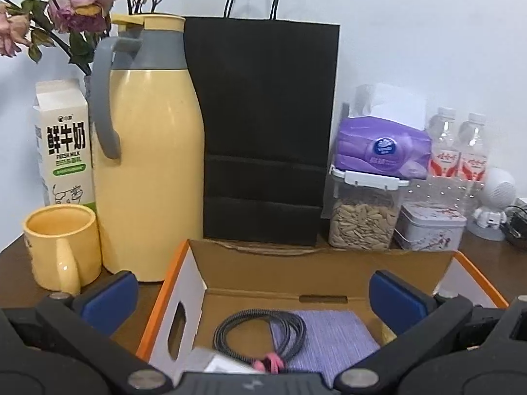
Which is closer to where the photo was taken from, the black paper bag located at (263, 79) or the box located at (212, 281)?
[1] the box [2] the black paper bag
1
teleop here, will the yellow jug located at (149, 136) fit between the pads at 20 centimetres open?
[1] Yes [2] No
1
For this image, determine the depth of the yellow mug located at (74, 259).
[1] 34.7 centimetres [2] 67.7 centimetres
1
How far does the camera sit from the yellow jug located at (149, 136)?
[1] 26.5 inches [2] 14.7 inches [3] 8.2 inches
2
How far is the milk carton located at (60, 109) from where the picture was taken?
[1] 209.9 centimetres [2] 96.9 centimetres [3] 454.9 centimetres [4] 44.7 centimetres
4
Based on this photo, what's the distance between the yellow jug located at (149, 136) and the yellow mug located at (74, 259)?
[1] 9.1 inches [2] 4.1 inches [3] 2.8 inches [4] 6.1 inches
4
